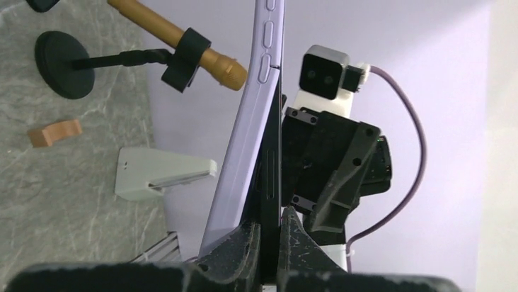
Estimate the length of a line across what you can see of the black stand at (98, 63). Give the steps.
Real size ~ 24.6 cm
Edge pixels: (37, 65), (198, 62)
Size in the image = sqrt((198 - 37)**2 + (65 - 62)**2) = 161 px
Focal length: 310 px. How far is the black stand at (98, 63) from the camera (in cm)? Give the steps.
Depth = focal length * real size / size in the image = 310 * 24.6 / 161 = 47.4 cm
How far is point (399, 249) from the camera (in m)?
0.885
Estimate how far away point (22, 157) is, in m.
0.434
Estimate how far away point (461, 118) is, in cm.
80.4
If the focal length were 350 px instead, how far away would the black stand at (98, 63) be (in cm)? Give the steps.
Depth = focal length * real size / size in the image = 350 * 24.6 / 161 = 53.5 cm
